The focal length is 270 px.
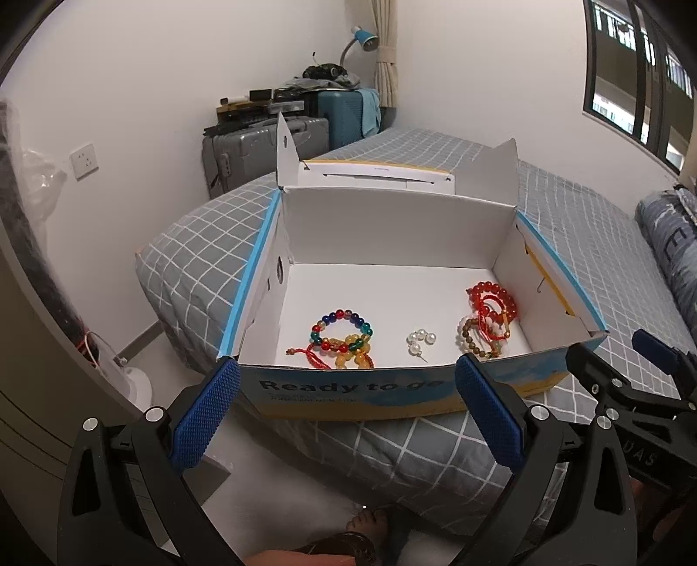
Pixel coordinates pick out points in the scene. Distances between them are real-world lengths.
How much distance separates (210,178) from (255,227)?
0.579 m

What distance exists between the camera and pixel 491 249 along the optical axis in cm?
37.7

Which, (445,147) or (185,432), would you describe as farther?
(445,147)

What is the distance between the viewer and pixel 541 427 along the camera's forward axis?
5.5 cm

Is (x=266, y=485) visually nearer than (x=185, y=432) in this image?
No

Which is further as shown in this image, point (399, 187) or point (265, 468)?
point (265, 468)

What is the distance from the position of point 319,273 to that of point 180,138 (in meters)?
0.795

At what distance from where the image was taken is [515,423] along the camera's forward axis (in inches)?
2.40

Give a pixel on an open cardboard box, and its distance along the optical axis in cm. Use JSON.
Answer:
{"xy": [357, 394], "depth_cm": 17.6}

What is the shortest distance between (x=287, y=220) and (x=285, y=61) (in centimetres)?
104.8

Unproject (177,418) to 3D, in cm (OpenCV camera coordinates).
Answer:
(-5.2, 4.1, 6.3)

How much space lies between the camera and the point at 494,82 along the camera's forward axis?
85.3cm

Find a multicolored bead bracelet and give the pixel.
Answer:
(342, 330)

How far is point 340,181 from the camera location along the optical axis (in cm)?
52.9

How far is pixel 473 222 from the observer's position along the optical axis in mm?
345

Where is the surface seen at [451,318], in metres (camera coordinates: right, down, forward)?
(0.135, 0.043, 0.326)

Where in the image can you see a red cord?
(308, 352)

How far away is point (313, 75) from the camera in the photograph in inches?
35.53

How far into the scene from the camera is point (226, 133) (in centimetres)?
70.9

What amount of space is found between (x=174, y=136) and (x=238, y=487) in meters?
1.147
